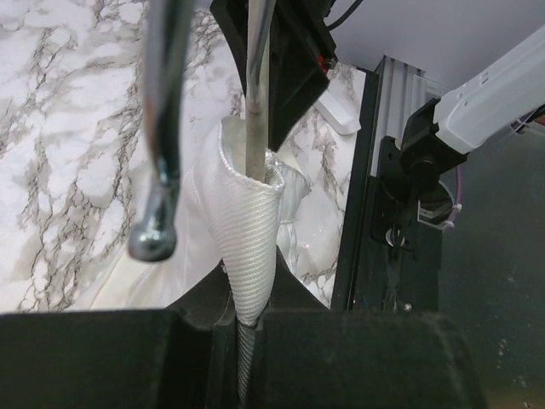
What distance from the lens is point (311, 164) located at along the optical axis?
1.690ft

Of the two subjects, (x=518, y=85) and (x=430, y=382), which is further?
(x=518, y=85)

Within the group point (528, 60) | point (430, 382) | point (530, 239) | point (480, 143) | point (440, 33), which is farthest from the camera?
point (440, 33)

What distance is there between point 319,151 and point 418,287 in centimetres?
24.8

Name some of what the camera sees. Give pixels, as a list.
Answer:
- metal hanger (257,85)
- white skirt (243,221)

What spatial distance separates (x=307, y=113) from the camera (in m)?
0.560

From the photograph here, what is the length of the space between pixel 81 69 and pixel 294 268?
42.9 cm

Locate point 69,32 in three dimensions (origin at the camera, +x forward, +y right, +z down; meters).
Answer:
(0.520, -0.324, -0.277)

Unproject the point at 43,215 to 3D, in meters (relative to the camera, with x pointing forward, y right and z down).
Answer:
(0.390, -0.274, 0.008)

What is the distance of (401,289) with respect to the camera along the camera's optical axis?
0.454 m

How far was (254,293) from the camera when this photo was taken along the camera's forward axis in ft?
0.281

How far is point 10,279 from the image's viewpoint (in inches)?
13.90

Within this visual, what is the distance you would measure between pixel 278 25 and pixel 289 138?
0.942ft

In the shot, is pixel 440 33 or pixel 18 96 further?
pixel 440 33

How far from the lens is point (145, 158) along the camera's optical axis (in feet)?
1.489

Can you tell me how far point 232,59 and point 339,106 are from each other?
204 millimetres

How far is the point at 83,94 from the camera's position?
475 millimetres

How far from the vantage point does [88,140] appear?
1.463 feet
